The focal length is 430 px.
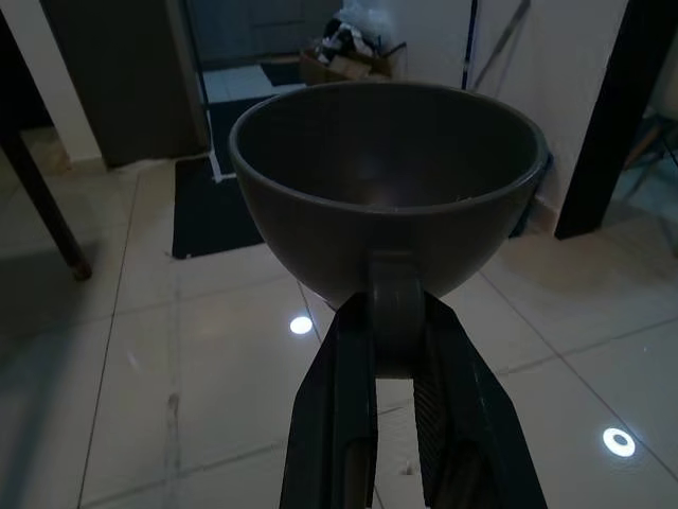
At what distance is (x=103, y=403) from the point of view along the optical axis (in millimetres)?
937

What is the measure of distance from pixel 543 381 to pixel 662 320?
0.364m

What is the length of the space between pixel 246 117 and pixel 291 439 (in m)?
0.102

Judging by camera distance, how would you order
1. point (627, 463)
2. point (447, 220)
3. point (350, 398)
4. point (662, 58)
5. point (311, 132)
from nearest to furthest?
point (350, 398) → point (447, 220) → point (311, 132) → point (627, 463) → point (662, 58)

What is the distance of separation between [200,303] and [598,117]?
3.795 feet

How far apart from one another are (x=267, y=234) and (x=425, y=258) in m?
0.045

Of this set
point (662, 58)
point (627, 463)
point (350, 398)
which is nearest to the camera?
point (350, 398)

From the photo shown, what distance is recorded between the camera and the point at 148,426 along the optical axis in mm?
888

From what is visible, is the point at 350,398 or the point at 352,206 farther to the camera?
the point at 352,206

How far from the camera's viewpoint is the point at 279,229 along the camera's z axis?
0.108m

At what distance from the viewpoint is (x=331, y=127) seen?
0.568 feet

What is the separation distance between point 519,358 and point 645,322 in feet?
1.096

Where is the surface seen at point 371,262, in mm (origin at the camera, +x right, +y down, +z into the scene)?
(7, 3, 94)

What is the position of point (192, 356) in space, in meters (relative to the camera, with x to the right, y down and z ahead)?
(-0.350, 0.255, 1.020)

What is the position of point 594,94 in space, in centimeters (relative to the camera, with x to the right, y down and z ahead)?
(64.6, -39.1, 108.2)

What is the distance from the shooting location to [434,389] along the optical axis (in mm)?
74

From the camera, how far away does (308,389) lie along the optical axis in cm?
7.7

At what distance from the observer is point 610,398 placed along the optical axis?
2.860 ft

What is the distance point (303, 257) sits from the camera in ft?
0.364

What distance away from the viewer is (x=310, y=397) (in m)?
0.074

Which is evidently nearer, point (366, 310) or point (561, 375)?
point (366, 310)

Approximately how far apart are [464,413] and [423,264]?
4.0cm

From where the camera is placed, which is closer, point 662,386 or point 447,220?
point 447,220
